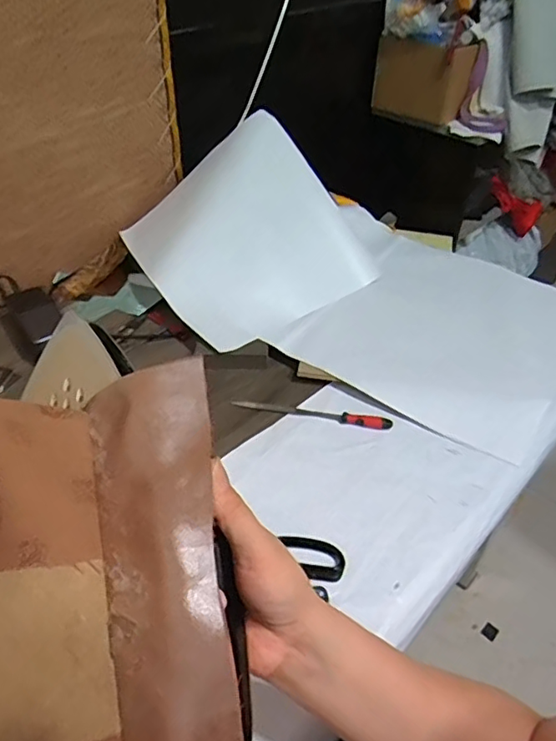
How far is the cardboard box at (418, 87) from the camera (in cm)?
129.9
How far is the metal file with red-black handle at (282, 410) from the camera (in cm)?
69.3
